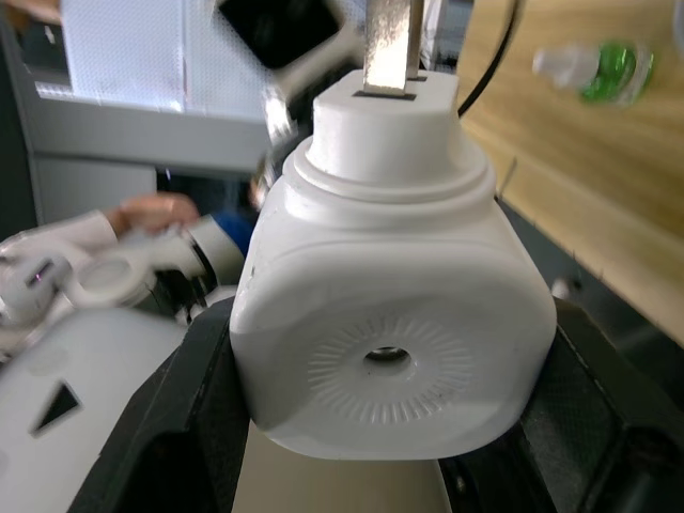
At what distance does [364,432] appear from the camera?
0.087 meters

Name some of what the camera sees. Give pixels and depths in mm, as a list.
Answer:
- white cap (594,65): 301 mm

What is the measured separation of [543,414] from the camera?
77 mm

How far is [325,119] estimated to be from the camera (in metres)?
0.065

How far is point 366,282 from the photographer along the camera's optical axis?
0.209 ft

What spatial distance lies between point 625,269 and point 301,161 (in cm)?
32.5

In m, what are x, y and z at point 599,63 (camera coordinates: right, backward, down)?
(0.188, -0.301, -0.140)

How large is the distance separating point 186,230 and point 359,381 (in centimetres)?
30.5

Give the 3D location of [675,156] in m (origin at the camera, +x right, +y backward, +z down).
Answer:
(0.222, -0.273, -0.065)

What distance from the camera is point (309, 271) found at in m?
0.062

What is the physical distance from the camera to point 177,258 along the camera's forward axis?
1.060ft

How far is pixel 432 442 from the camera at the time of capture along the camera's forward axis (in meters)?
0.087

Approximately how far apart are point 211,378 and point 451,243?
43mm

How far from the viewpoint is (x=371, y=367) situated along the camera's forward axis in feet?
0.267

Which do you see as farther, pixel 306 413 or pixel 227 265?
pixel 227 265

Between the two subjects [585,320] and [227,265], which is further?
[227,265]

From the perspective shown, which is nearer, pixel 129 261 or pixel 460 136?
pixel 460 136
